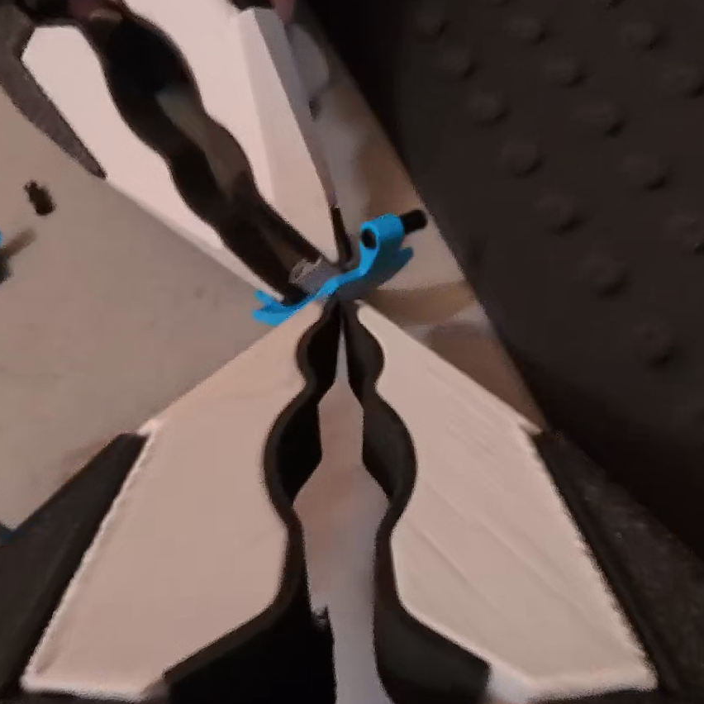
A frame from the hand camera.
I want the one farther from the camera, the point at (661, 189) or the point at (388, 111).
The point at (388, 111).
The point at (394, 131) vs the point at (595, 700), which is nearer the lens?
The point at (595, 700).
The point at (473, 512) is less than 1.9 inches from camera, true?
No.
